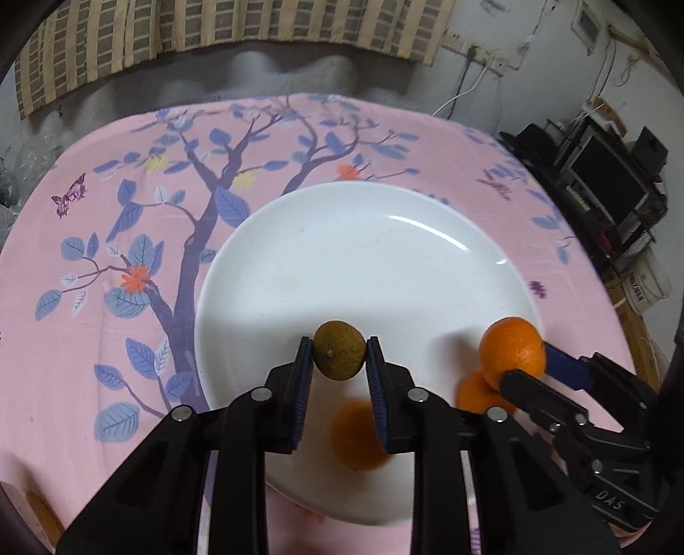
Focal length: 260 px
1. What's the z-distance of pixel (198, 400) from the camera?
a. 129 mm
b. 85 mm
a
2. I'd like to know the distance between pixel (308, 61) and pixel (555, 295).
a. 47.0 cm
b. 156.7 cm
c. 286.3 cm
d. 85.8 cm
d
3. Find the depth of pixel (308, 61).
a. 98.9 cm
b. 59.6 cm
b
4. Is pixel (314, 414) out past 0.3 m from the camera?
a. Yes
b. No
b
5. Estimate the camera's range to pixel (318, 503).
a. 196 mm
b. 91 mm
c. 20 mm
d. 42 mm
b
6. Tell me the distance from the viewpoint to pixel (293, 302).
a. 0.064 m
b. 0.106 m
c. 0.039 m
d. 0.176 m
d
